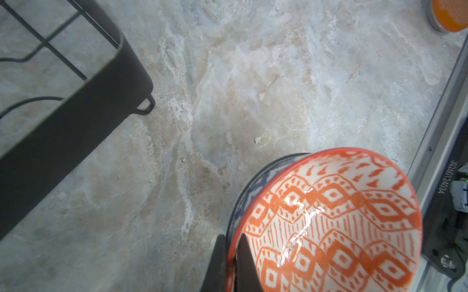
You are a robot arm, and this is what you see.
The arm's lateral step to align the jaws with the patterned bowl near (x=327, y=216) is 7.7 centimeters right.
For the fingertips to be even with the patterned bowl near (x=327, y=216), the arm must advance 3.0 centimeters.
